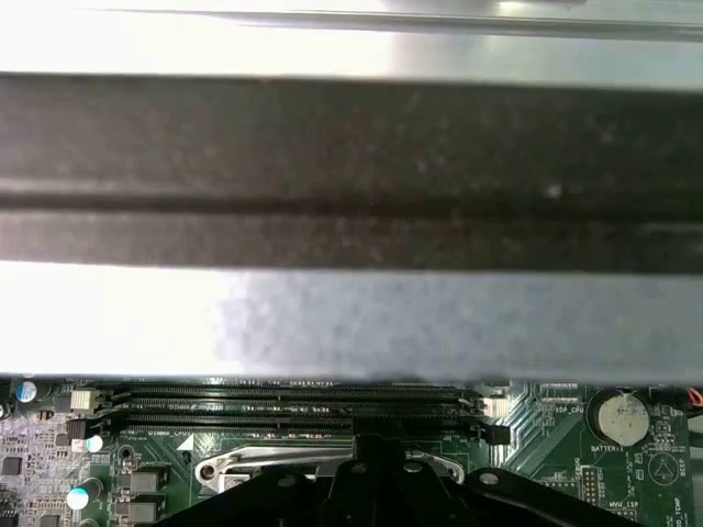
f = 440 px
The point at (385, 394) is how far from the camera, in mm?
169mm
Let me know the depth of the point at (123, 423). Measure in mm.
165mm
Along the viewing direction, how far away is the point at (44, 486), in mm?
164mm
Depth of the point at (341, 389) from the viewer, in mm?
169mm
